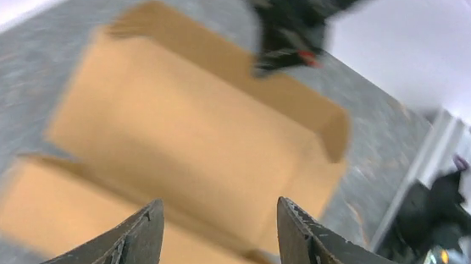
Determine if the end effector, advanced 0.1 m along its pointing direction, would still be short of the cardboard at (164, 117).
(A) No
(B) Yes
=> B
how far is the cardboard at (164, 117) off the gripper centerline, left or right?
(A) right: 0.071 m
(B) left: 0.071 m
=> B
